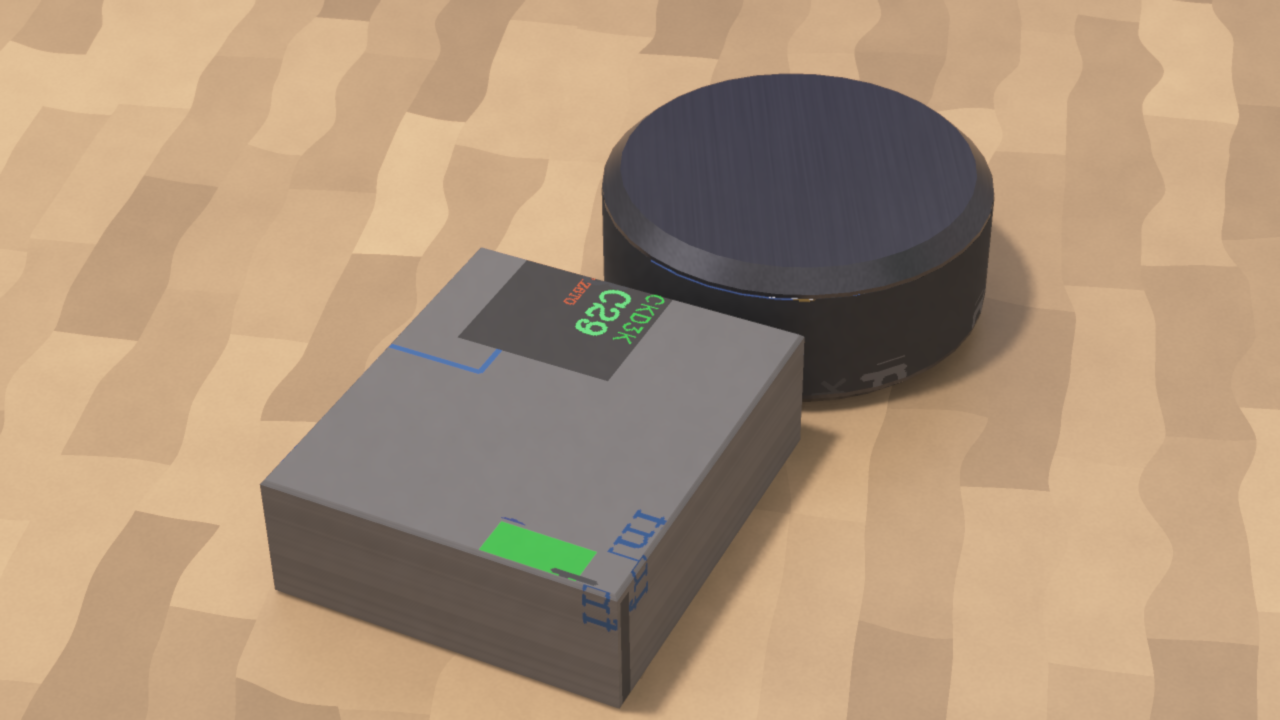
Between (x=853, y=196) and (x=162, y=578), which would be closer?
(x=162, y=578)

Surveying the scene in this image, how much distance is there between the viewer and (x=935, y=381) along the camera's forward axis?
50.5cm

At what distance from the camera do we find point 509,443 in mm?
446

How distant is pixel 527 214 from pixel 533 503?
0.140 m

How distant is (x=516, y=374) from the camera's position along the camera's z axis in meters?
0.462

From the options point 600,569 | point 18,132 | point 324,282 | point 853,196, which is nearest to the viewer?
point 600,569

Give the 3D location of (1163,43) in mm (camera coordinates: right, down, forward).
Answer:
(137, -83, 618)

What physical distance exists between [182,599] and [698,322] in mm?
116

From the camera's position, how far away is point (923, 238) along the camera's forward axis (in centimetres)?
48.6

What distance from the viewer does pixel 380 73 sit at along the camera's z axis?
61.0cm

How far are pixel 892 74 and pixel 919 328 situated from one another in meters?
0.133

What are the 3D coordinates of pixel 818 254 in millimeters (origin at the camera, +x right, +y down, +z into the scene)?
(37, -22, 482)

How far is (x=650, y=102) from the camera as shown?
0.597 m

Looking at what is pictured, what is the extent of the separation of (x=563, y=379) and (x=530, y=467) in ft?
0.089

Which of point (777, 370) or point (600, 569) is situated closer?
point (600, 569)

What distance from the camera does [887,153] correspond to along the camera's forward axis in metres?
0.512

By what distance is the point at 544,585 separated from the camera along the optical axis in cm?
41.8
